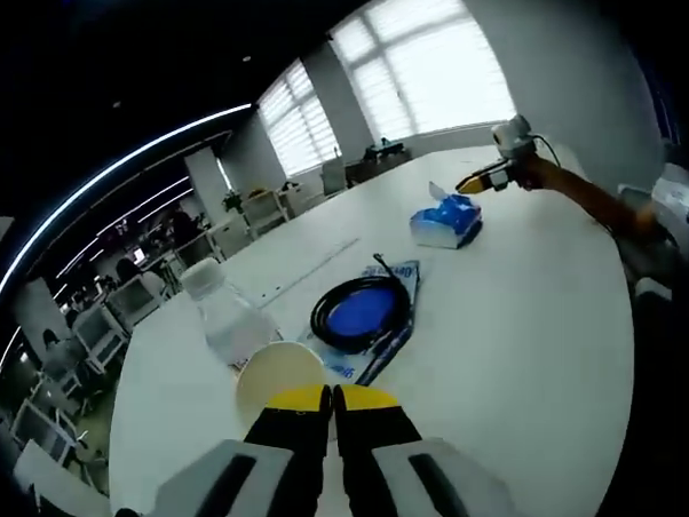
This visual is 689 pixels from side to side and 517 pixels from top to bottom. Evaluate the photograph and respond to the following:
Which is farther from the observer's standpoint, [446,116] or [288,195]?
[288,195]

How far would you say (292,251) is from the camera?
0.721 m

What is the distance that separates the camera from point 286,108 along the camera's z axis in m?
3.967

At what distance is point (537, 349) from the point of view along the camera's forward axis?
175 millimetres

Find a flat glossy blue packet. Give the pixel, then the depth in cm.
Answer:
(361, 312), 31.0 cm

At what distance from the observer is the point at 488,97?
1.603 meters

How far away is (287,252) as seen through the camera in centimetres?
73.1

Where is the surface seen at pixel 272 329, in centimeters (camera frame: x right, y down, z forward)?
(-5.6, 5.6, 17.9)

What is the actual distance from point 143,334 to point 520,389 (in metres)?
0.988

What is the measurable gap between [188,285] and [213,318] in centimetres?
3.0

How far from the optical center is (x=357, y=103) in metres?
2.842

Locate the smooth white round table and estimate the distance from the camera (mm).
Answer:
(514, 325), 215 mm

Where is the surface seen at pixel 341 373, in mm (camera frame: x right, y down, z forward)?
(-3, 120, 233)

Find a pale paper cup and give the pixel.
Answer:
(279, 376)

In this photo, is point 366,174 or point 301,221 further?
point 366,174

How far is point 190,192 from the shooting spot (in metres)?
5.291

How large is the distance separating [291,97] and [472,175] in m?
4.548

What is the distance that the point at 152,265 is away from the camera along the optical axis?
241.0 centimetres

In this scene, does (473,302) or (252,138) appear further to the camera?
(252,138)

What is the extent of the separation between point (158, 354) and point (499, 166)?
0.869 m
